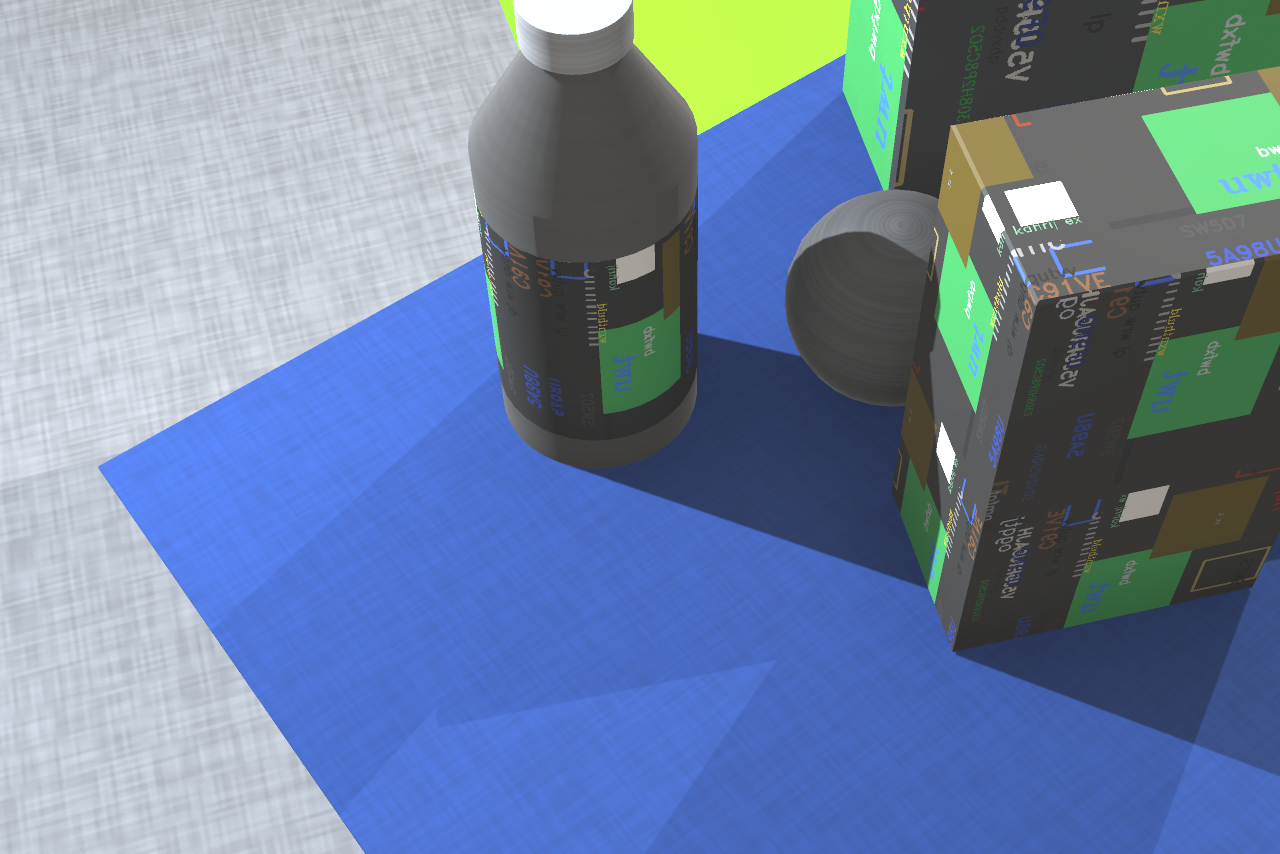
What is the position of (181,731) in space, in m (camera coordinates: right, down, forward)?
(-0.318, 0.211, 1.230)

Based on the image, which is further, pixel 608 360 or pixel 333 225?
pixel 333 225

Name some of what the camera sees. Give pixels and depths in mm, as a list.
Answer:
- box (1098, 361): 409 mm

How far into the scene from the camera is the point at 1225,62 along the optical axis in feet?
1.936

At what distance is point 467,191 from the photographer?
1.531 metres

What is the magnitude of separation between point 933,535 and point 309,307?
102.3 centimetres

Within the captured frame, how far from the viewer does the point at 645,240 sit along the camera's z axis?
0.476 m

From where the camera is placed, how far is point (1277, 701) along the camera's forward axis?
1.641ft

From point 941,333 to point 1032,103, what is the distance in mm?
159

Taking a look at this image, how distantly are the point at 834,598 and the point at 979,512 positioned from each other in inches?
3.05

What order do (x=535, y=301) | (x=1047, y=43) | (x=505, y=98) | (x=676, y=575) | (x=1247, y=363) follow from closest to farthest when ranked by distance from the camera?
1. (x=1247, y=363)
2. (x=505, y=98)
3. (x=535, y=301)
4. (x=676, y=575)
5. (x=1047, y=43)

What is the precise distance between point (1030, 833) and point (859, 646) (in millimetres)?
72

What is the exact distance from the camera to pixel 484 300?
1.953 ft

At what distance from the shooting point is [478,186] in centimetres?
47.7

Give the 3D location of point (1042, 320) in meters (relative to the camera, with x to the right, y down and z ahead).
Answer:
(0.089, -0.024, 0.392)

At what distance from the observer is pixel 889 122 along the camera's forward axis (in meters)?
0.597

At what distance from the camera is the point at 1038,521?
46.2cm

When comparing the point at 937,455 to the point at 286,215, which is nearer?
the point at 937,455
